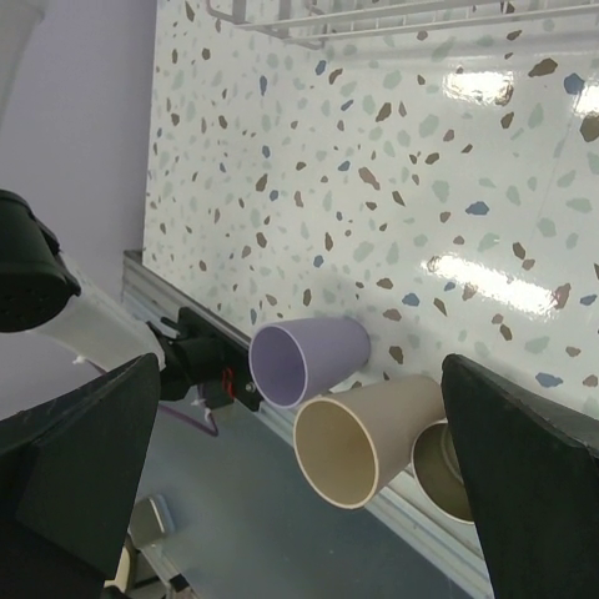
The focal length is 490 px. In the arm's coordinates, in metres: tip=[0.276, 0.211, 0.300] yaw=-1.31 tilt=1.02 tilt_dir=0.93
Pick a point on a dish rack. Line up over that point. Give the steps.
Dish rack: at (290, 24)
Spot straight below the gripper: (589, 290)
Offset right in the picture ≈ -0.243 m
Offset up in the picture ≈ 0.228 m
Picture right, in the arm's axes = (cos(yaw), sin(yaw)) = (cos(-1.31), sin(-1.31)) = (0.258, -0.966)
Picture up, in the arm's axes = (-sin(yaw), cos(yaw)) = (0.966, 0.258)
Move = offset right * picture right + offset up * picture up = -0.243 * (0.258, -0.966) + 0.228 * (0.966, 0.258) = (0.158, 0.294) m
New position = tip + move = (0.276, 0.211) + (0.158, 0.294) = (0.434, 0.505) m
Distance to move = sqrt(0.158^2 + 0.294^2) = 0.334 m
Lined up already (within 0.02 m)? 0.334 >= 0.02, so no
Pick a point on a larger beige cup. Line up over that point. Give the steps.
Larger beige cup: at (332, 436)
Spot straight below the gripper: (589, 290)
Offset right in the picture ≈ -0.164 m
Offset up in the picture ≈ -0.131 m
Picture right, in the arm's axes = (cos(yaw), sin(yaw)) = (cos(-1.31), sin(-1.31)) = (0.258, -0.966)
Picture up, in the arm's axes = (-sin(yaw), cos(yaw)) = (0.966, 0.258)
Move = offset right * picture right + offset up * picture up = -0.164 * (0.258, -0.966) + (-0.131) * (0.966, 0.258) = (-0.169, 0.125) m
New position = tip + move = (0.276, 0.211) + (-0.169, 0.125) = (0.107, 0.336) m
Distance to move = sqrt((-0.169)^2 + 0.125^2) = 0.210 m
Lined up already (within 0.02 m)? 0.210 >= 0.02, so no
